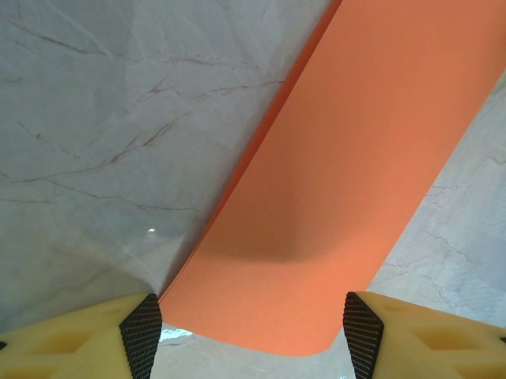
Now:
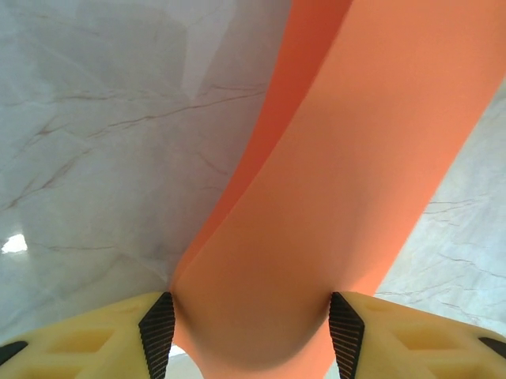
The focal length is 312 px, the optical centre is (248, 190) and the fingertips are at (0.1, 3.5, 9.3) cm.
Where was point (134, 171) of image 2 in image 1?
[222, 137]
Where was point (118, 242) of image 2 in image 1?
[195, 205]
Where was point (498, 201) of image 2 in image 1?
[471, 189]
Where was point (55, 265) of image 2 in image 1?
[139, 224]
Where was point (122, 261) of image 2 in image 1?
[193, 224]
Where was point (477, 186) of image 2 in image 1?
[461, 175]
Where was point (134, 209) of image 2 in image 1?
[214, 173]
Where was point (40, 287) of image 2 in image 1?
[122, 245]
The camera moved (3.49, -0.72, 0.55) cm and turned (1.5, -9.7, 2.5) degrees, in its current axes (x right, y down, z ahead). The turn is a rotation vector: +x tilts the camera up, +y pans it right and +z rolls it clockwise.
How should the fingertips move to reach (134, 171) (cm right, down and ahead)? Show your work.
In image 1: (222, 137)
Lens distortion: small
Corrected for the turn = (222, 137) rotated by (-1.5, 9.7, -2.5) degrees = (273, 145)
Disparity in x = 273 - 134 = 139 px
Pixels from centre = 273 - 248 = 25 px
Depth = (focal length * move right - pixels from centre * move ahead) / disparity = (312 * 3.49 - 25 * 0.55) / 139 = (1088.88 - 13.75) / 139 = 1075.13 / 139 = 7.7 cm
Right of the camera = (x - centre x) * depth / focal length = (134 - 248) * 7.7 / 312 = -2.8 cm
Down from the camera = (y - centre y) * depth / focal length = (171 - 190) * 7.7 / 312 = -0.5 cm
Offset = (right, down, depth) - fingertips = (-2.8, -0.5, 7.7) - (0.1, 3.5, 9.3) = (-2.9, -4.0, -1.6) cm
Between the fingers? no
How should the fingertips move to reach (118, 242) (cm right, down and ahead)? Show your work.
In image 1: (195, 205)
Lens distortion: small
Corrected for the turn = (195, 205) rotated by (-1.5, 9.7, -2.5) degrees = (249, 214)
Disparity in x = 249 - 118 = 131 px
Pixels from centre = 249 - 248 = 1 px
Depth = (focal length * move right - pixels from centre * move ahead) / disparity = (312 * 3.49 - 1 * 0.55) / 131 = (1088.88 - 0.55) / 131 = 1088.33 / 131 = 8.3 cm
Right of the camera = (x - centre x) * depth / focal length = (118 - 248) * 8.3 / 312 = -3.5 cm
Down from the camera = (y - centre y) * depth / focal length = (242 - 190) * 8.3 / 312 = 1.4 cm
Offset = (right, down, depth) - fingertips = (-3.5, 1.4, 8.3) - (0.1, 3.5, 9.3) = (-3.6, -2.1, -1.0) cm
Between the fingers? no
